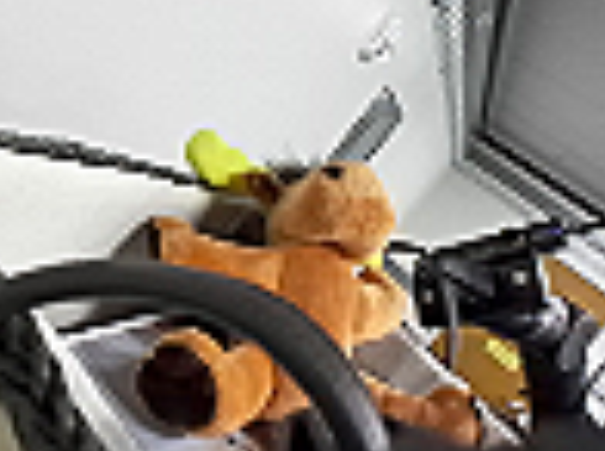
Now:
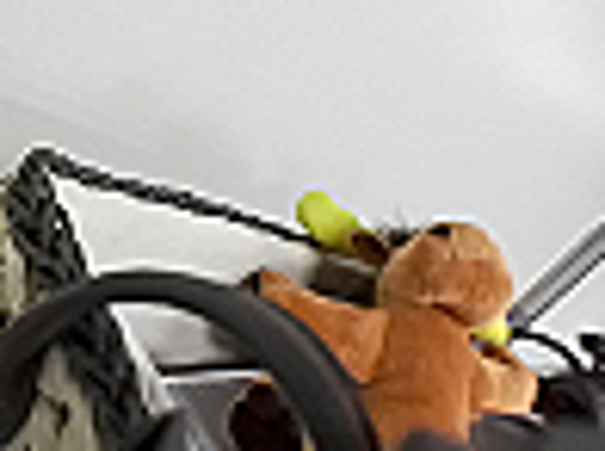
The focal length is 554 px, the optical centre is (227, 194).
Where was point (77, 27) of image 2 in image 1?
out of view
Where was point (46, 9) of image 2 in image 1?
out of view
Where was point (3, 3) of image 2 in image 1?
out of view
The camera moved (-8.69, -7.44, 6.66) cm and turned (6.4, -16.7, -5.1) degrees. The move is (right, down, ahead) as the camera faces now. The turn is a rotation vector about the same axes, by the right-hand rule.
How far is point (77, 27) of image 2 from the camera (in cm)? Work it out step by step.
Same point in image 1: out of view, so can't triangulate
Depth by eye ≈ 36.7 cm
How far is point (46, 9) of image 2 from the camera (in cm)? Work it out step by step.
Same point in image 1: out of view, so can't triangulate
Depth by eye ≈ 34.8 cm
